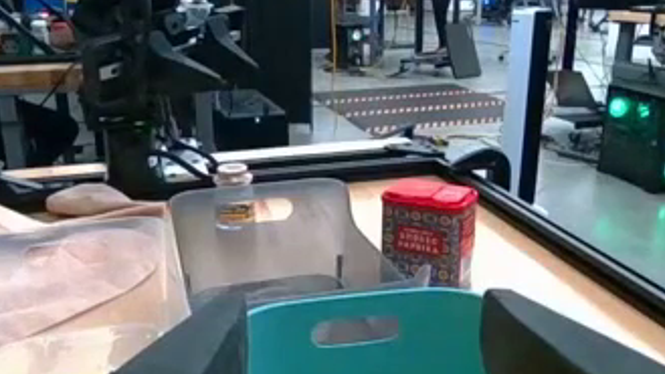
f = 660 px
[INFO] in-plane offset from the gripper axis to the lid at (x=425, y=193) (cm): right by 8.6, down by 10.3
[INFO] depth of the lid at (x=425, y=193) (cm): 49.3
